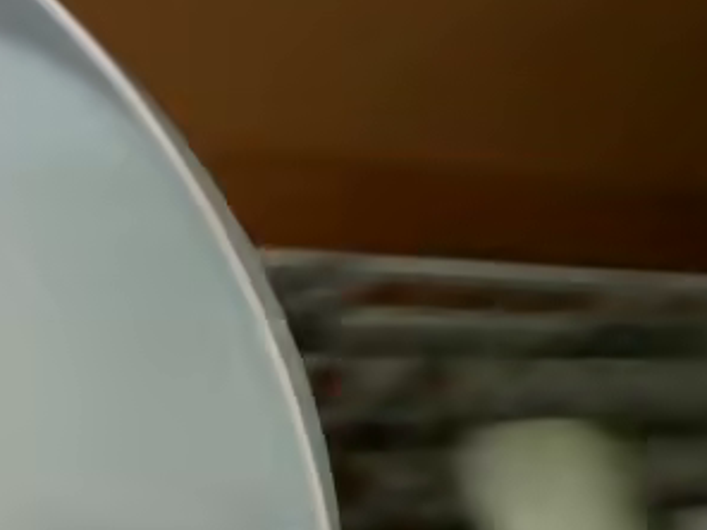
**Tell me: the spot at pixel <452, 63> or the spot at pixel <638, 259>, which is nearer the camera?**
the spot at pixel <452, 63>

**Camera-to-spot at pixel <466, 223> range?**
57.3 cm

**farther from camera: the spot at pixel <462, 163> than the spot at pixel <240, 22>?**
yes

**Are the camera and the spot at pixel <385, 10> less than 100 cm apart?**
yes

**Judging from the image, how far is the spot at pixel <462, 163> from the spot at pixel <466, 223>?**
4.9 cm

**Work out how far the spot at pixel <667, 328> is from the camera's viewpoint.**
49.4 cm

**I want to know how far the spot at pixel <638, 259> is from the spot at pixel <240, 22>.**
35.9 cm

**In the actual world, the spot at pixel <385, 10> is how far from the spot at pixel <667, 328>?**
26.3 cm

